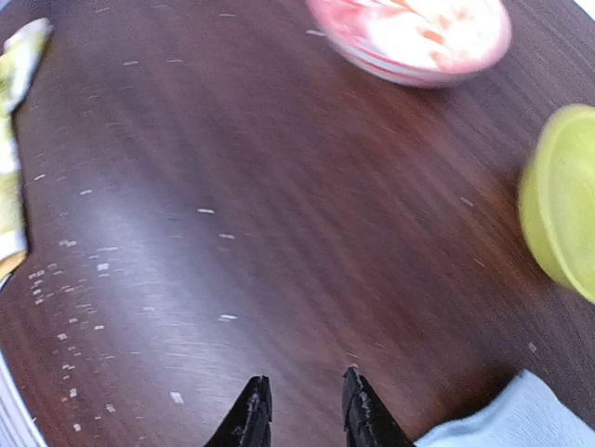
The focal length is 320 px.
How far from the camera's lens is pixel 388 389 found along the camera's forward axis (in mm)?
163

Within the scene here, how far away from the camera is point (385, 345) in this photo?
6.61 inches

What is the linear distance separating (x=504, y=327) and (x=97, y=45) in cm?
41.5

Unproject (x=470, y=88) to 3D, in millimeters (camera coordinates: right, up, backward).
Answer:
(119, 93, -187)

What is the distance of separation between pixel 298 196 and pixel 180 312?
10.3cm

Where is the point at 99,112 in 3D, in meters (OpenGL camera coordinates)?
(-0.171, 0.092, -0.216)

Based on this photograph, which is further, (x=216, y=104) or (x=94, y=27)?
(x=94, y=27)

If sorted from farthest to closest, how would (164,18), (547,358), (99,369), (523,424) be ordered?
(164,18) > (99,369) > (547,358) > (523,424)

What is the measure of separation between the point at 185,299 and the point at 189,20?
8.93 inches

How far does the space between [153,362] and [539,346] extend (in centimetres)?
25.6

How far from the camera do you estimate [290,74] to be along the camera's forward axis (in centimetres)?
20.2

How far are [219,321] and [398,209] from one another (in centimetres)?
12.6

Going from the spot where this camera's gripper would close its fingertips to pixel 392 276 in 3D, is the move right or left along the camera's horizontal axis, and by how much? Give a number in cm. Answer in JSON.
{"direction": "right", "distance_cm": 5.0}

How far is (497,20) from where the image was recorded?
132 millimetres

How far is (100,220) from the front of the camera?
20.0 cm

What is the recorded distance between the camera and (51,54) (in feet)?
0.801

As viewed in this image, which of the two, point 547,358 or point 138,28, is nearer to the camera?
point 547,358

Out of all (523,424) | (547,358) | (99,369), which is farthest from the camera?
(99,369)

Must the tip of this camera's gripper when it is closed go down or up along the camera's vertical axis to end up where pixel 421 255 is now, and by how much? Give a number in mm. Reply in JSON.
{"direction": "up", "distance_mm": 35}

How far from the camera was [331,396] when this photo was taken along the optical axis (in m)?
0.166

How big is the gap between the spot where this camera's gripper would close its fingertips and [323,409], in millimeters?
93

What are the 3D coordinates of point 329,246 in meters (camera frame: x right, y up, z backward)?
(0.016, -0.014, -0.180)

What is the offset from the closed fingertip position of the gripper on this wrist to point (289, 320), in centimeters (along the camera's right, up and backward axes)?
(-0.9, -0.2, -8.4)

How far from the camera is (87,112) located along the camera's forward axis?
21.8 cm

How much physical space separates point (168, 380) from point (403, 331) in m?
0.151

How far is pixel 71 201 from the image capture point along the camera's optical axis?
206 millimetres

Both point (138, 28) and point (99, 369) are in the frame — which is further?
point (138, 28)
